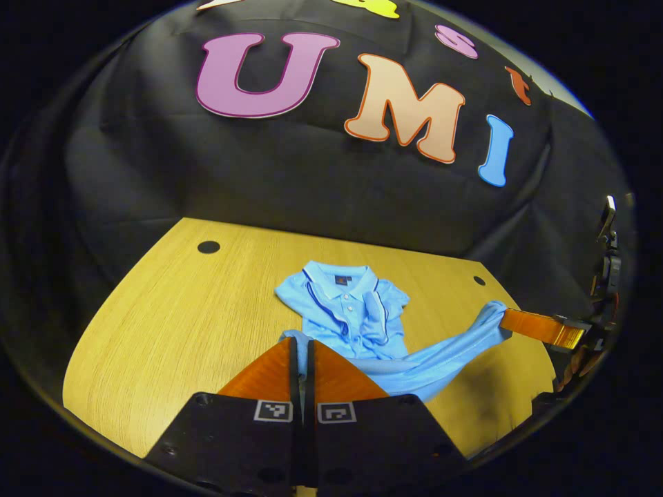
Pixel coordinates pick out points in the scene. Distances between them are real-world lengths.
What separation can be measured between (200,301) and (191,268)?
10.1 centimetres

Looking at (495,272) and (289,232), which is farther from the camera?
(495,272)

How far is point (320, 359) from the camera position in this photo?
0.11 meters

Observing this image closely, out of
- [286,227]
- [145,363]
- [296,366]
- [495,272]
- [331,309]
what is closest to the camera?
[296,366]

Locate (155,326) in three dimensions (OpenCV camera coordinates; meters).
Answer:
(-0.253, 0.131, 0.225)

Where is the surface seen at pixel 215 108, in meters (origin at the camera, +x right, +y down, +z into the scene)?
(-0.240, -0.354, 0.338)

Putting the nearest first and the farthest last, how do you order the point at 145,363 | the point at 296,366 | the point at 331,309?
the point at 296,366 → the point at 145,363 → the point at 331,309

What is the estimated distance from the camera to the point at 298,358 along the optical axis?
0.359 feet

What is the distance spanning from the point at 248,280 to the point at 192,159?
35.6 centimetres

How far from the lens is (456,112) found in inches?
16.36

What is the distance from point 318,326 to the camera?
1.037 ft

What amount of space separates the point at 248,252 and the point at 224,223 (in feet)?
0.52

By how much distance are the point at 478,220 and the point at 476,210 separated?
0.176 feet

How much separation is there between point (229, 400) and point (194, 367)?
0.22 meters

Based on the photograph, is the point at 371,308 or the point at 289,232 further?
the point at 289,232

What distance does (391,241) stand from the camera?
24.98 inches

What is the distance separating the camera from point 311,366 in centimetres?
10.0

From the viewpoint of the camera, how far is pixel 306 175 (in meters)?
0.49

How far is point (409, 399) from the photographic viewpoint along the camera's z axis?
0.06 meters

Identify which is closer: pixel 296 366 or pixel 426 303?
pixel 296 366

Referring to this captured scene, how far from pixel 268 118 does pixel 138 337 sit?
52.6 centimetres

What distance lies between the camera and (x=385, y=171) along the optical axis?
49.9 cm

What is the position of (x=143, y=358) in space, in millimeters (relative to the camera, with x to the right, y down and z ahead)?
(-240, 166, 173)
